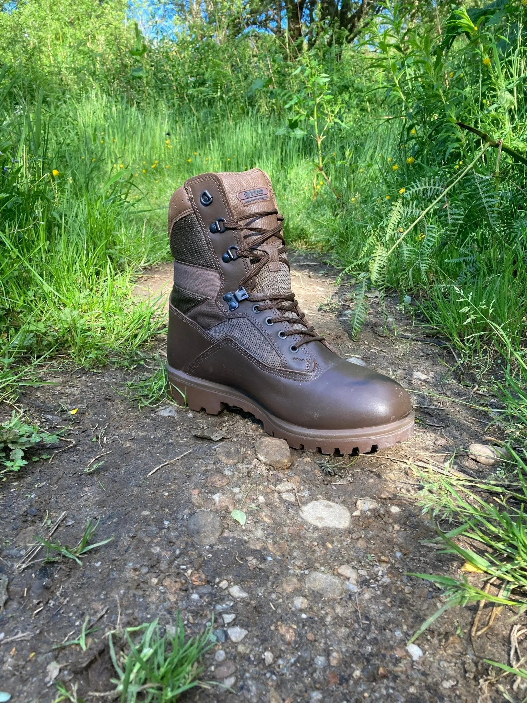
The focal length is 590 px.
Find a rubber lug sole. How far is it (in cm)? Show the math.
Pixel: (282, 428)
Edges: (171, 388), (407, 438)
Size in pixels = sqrt((407 - 171)^2 + (438 - 388)^2) = 241 px
True size ≈ 24.1 cm
Depth = focal length * true size / size in pixels = 590 * 24.1 / 241 = 59.0 cm
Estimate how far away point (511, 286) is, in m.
0.72
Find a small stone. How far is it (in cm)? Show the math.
Pixel: (326, 515)
Edges: (300, 509), (350, 518)
Size in pixels = sqrt((350 - 300)^2 + (518 - 509)^2) = 51 px
True size ≈ 4.4 cm
Depth = focal length * true size / size in pixels = 590 * 4.4 / 51 = 50.9 cm
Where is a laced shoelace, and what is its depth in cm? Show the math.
Pixel: (260, 264)
Edges: (244, 216), (301, 345)
Size in pixels = sqrt((301 - 244)^2 + (345 - 216)^2) = 141 px
True size ≈ 14.8 cm
Depth = focal length * true size / size in pixels = 590 * 14.8 / 141 = 61.9 cm
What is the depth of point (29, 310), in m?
0.76
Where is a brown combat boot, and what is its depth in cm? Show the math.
Pixel: (261, 327)
Edges: (173, 196), (346, 451)
Size in pixels = sqrt((346 - 173)^2 + (451 - 196)^2) = 308 px
True size ≈ 32.1 cm
Depth = focal length * true size / size in pixels = 590 * 32.1 / 308 = 61.5 cm
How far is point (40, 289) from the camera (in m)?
0.77
